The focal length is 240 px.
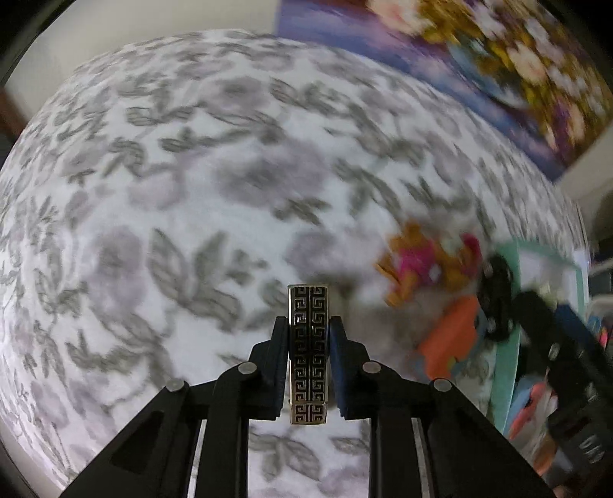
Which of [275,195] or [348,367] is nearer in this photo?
[348,367]

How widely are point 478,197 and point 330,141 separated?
16.2 centimetres

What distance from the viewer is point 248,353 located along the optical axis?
129 mm

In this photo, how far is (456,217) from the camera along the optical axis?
175mm

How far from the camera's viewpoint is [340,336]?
0.098 m

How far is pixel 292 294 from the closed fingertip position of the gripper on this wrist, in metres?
0.028

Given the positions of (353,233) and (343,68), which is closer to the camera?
(353,233)

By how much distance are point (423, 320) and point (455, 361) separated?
0.128 ft

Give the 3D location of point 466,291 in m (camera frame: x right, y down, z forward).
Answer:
(0.133, 0.023, 0.160)

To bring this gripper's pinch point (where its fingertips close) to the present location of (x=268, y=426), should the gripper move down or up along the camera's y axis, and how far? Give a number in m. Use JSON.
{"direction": "down", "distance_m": 0.066}

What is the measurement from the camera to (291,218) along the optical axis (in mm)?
152

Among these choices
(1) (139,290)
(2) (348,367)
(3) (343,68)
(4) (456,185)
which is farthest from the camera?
(3) (343,68)

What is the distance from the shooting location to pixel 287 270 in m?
0.144

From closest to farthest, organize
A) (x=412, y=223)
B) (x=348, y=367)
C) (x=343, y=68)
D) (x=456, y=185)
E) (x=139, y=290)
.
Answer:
(x=348, y=367)
(x=139, y=290)
(x=412, y=223)
(x=456, y=185)
(x=343, y=68)

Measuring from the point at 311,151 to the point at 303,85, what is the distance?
102mm

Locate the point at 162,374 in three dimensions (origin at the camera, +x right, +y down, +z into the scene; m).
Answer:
(-0.090, 0.070, 0.116)

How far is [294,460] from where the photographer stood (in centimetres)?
11.5

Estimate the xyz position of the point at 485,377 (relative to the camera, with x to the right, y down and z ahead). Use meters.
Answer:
(0.163, 0.104, 0.147)

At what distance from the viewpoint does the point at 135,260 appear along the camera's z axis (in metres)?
0.129

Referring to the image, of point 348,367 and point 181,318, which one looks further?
point 181,318

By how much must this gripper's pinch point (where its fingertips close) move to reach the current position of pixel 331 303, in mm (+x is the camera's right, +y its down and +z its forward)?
(16, -10, 13)

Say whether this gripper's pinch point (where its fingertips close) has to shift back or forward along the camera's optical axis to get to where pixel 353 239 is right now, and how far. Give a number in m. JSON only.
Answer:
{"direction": "forward", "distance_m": 0.025}

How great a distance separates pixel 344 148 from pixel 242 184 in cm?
8.2

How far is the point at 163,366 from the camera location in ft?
0.386

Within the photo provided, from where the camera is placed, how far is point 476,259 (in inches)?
5.04

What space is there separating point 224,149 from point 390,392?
0.182m

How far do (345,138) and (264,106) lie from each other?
8.0 centimetres
